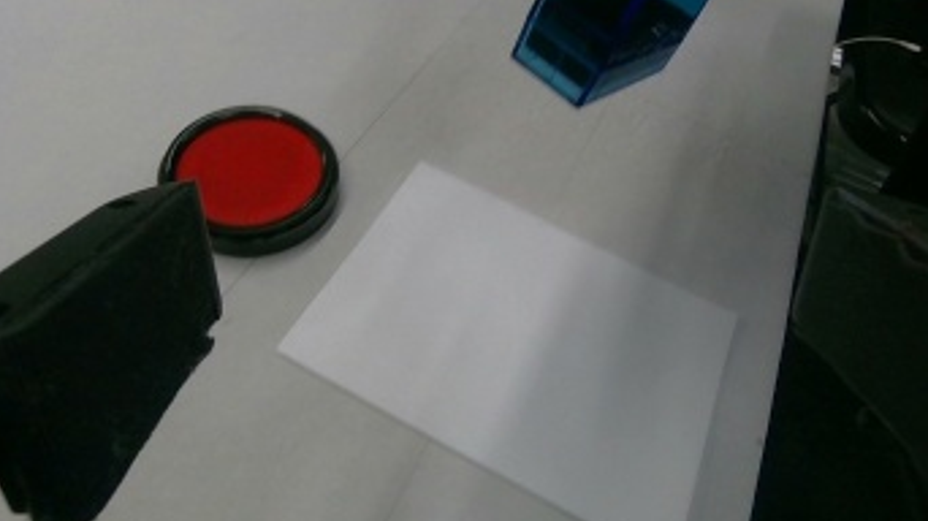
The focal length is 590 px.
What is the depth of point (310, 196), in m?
0.230
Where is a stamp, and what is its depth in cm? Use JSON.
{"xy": [620, 6], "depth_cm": 12.1}
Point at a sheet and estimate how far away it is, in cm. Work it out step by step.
Pixel: (522, 351)
Edges: (352, 252), (703, 441)
Size in pixels = √((703 − 352)² + (441 − 252)²) = 399 px
Real size ≈ 14.9 cm
Distance = focal length × real size / size in pixels = 590 × 14.9 / 399 = 22.0 cm
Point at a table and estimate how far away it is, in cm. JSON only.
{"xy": [55, 55], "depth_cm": 26.9}
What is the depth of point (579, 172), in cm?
27.4
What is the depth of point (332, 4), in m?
0.316
